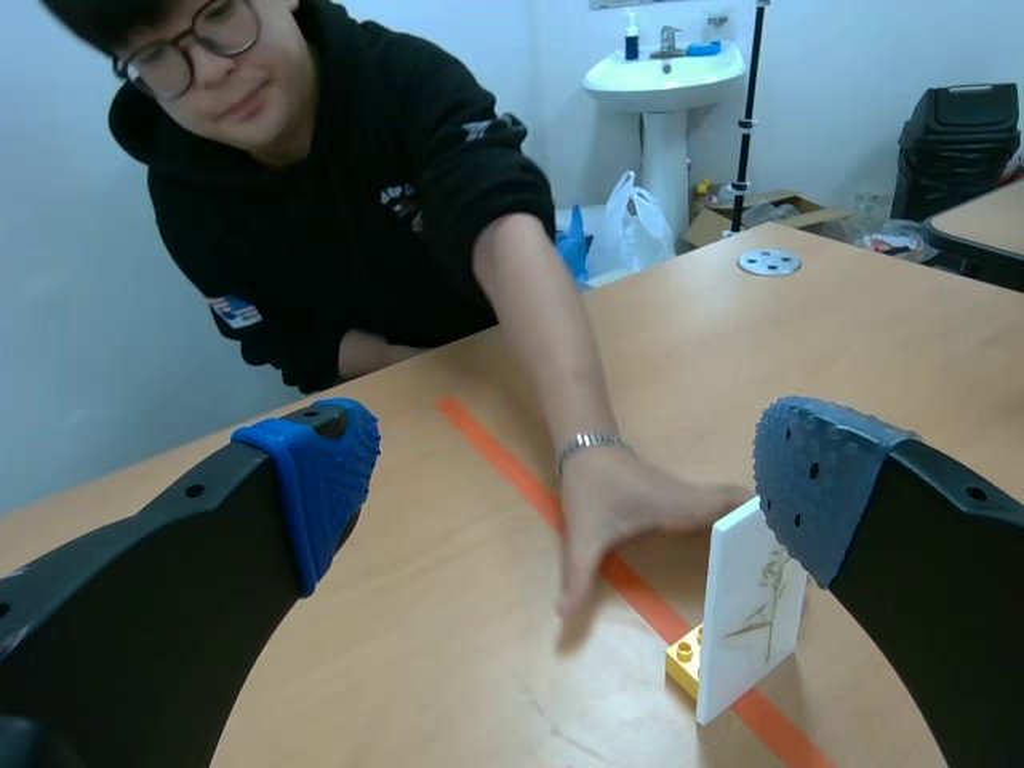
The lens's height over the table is 346 mm.
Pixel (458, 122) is 228 mm above the table.
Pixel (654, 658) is 0 mm above the table.
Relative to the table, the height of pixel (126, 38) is 334 mm.
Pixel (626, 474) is 54 mm above the table.
